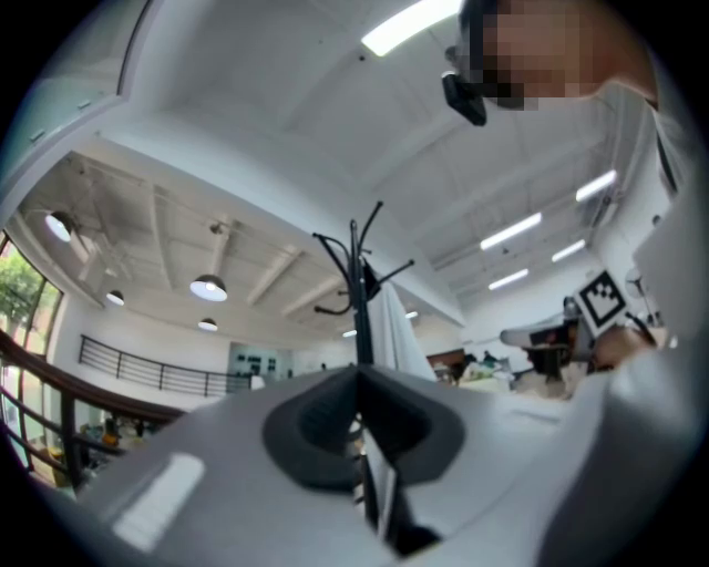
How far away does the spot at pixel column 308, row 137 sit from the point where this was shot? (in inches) The camera is 69.3 inches from the spot at pixel column 308, row 137.
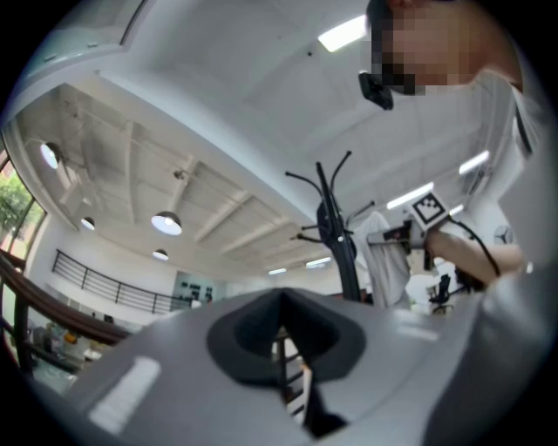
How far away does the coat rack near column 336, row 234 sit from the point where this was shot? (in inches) The camera is 15.3 inches from the coat rack near column 336, row 234.
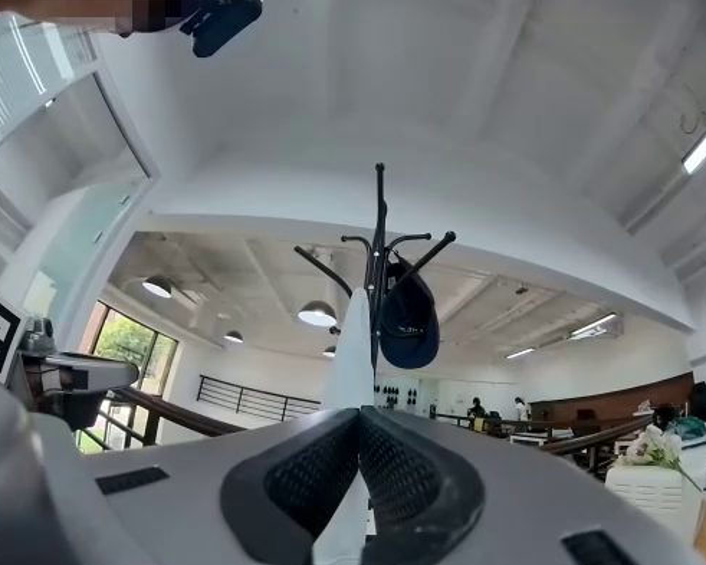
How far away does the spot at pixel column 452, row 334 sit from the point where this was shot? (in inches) The camera is 235.8 inches from the spot at pixel column 452, row 334.
